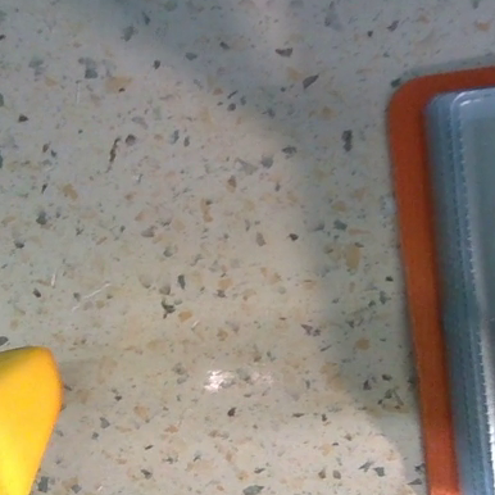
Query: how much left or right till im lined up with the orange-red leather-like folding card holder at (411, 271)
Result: right by 23 mm
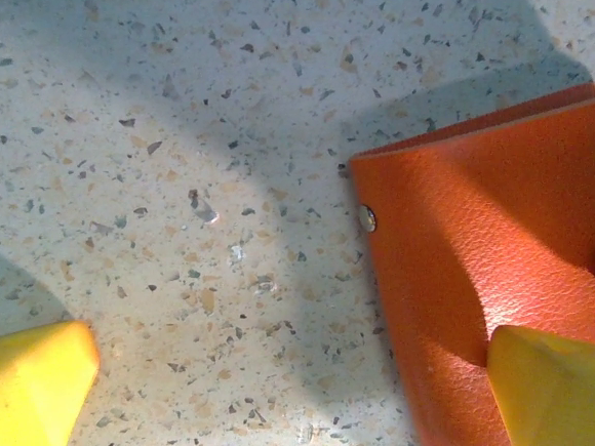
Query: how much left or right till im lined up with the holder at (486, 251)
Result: right by 43 mm
